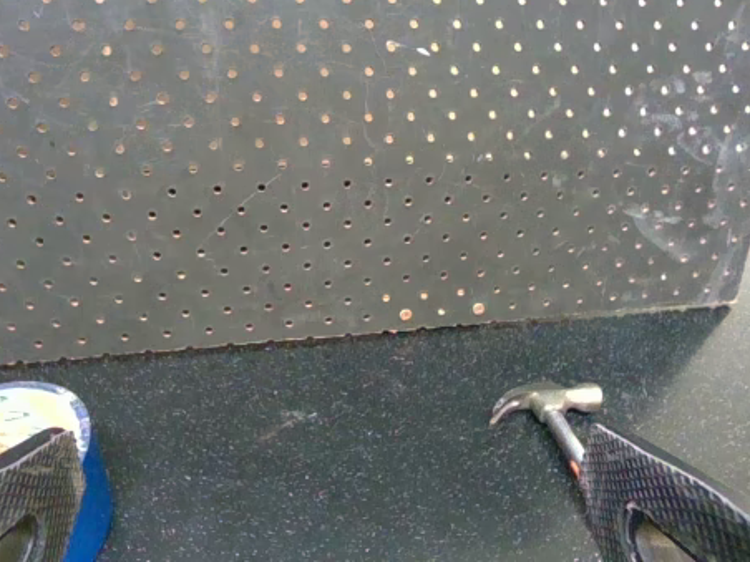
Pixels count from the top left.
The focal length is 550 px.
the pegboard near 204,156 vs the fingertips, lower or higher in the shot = higher
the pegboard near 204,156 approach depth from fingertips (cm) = 22.6
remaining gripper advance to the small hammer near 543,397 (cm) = 15.9
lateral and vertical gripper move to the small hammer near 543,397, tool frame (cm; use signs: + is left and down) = -11.4, 13.1
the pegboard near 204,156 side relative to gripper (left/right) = left
